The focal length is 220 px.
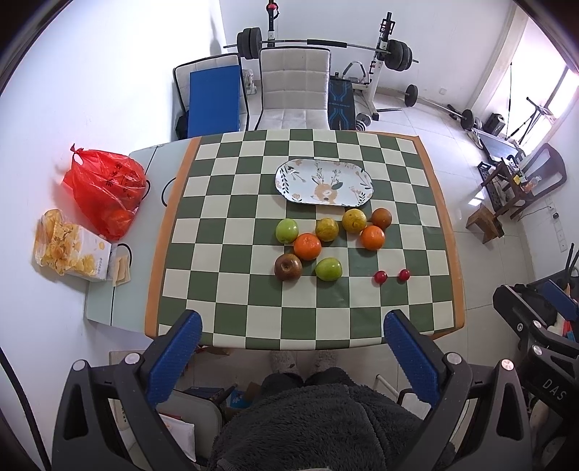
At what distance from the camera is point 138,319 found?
47.2 cm

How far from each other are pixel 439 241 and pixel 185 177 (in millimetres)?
800

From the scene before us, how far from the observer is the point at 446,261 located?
523mm

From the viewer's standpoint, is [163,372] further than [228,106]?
No

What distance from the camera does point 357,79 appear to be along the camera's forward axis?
1764 millimetres

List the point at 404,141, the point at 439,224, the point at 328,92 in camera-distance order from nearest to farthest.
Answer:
1. the point at 439,224
2. the point at 404,141
3. the point at 328,92

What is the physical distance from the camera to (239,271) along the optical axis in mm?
521

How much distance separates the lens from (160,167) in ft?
2.135

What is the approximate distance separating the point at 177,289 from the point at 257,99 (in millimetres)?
2132

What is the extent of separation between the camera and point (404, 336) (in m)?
0.089

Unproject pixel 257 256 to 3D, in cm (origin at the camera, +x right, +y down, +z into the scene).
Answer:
(-8.4, 2.5, 53.4)

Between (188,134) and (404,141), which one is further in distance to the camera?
(188,134)

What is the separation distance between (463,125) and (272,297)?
302.3 cm

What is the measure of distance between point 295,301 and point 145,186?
595 mm

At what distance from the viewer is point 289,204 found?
1.921 feet

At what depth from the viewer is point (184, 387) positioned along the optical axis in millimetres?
975

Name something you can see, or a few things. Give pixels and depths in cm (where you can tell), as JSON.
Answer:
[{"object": "red plastic bag", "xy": [105, 188], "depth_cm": 45.0}, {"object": "blue panel", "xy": [214, 99], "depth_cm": 94.5}, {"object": "snack box", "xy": [71, 251]}, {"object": "oval deer-print plate", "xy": [323, 182], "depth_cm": 60.4}, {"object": "white chair", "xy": [295, 90], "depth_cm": 106.7}, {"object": "green checked table", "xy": [231, 253], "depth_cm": 53.7}]

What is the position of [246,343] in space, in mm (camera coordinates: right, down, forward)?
(-102, 219, 461)
